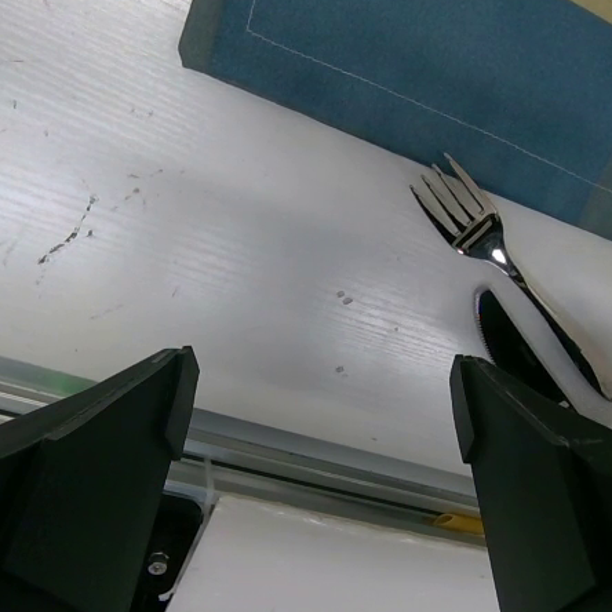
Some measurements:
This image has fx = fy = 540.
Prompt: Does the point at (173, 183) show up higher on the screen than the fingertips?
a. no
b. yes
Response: b

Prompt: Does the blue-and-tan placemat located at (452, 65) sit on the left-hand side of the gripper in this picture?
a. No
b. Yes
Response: a

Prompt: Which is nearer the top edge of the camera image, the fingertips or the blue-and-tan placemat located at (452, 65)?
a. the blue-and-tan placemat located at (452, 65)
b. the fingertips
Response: a

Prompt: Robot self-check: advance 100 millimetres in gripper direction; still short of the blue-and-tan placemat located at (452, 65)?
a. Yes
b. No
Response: a

